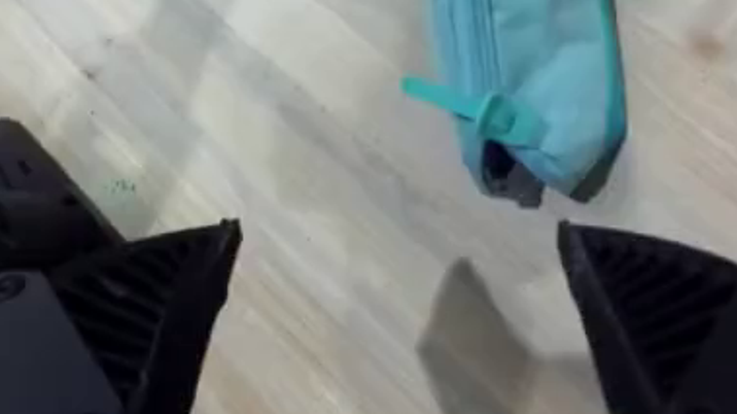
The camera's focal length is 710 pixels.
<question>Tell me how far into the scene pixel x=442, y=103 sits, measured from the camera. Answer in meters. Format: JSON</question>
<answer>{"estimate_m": 0.297}</answer>
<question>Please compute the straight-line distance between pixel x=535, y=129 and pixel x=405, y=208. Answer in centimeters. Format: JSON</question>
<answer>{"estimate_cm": 11.4}</answer>
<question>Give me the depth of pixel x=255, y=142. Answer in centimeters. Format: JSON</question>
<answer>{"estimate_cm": 43.3}</answer>
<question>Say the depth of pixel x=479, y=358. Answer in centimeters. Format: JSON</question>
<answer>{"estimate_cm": 36.8}</answer>
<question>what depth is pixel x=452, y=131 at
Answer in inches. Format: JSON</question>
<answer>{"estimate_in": 15.1}</answer>
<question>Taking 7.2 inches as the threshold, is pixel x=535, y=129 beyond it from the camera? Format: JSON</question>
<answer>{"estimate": true}</answer>
